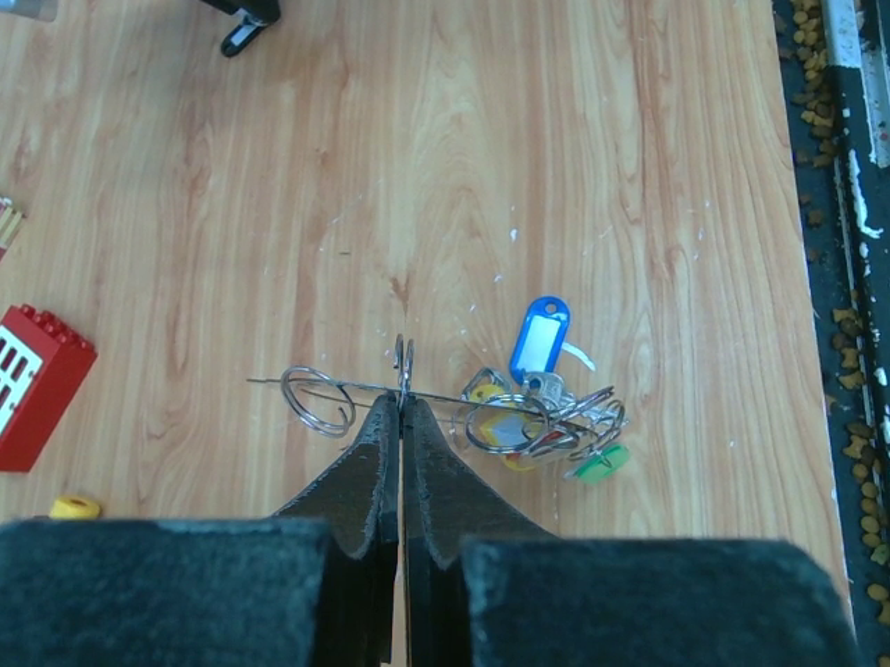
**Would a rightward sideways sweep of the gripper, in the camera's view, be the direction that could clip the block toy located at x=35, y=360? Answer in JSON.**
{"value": "no"}

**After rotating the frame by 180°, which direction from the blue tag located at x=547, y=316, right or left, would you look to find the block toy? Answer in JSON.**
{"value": "right"}

